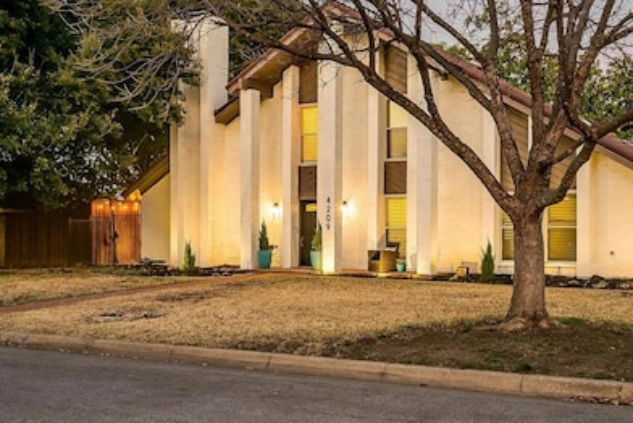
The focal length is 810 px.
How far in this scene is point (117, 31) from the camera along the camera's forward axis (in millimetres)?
11279

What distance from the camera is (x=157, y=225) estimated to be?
28.6 metres

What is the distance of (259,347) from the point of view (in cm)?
1080

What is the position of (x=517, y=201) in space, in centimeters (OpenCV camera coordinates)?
(281, -15, 1121)

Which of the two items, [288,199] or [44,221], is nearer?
[288,199]

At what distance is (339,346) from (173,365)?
7.02ft

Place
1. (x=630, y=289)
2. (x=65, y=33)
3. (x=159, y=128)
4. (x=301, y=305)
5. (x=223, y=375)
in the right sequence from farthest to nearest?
1. (x=159, y=128)
2. (x=65, y=33)
3. (x=630, y=289)
4. (x=301, y=305)
5. (x=223, y=375)

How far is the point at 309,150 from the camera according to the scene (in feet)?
82.1

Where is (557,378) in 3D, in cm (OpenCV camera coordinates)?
(255, 176, 856)

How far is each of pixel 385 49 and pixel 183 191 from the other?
25.8 ft

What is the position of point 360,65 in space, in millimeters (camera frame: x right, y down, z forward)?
(641, -2110, 11563)

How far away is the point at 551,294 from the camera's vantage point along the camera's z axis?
17161 millimetres

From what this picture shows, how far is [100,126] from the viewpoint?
23.1m

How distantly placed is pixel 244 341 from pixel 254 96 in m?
14.4

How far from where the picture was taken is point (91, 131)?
916 inches

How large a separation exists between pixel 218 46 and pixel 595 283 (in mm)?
13921

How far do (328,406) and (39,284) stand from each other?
14860 mm

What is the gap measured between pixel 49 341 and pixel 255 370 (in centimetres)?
370

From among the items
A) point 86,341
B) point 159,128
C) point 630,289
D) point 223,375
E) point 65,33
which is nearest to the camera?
point 223,375

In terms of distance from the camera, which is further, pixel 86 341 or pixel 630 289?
pixel 630 289

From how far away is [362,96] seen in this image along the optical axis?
77.6 ft

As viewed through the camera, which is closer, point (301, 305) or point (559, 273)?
point (301, 305)

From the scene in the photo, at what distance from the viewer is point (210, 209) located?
25757mm
